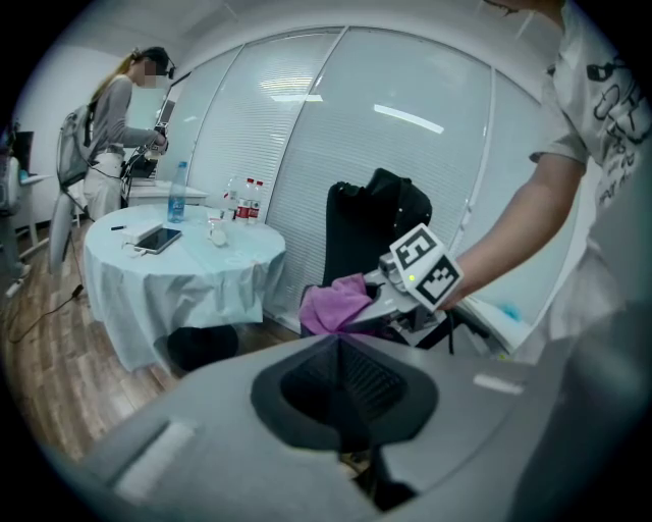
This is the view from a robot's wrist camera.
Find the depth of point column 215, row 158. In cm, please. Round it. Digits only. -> 96
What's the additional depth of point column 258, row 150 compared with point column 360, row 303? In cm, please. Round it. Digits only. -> 65
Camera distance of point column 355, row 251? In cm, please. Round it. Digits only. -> 59
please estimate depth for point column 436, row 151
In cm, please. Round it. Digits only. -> 65
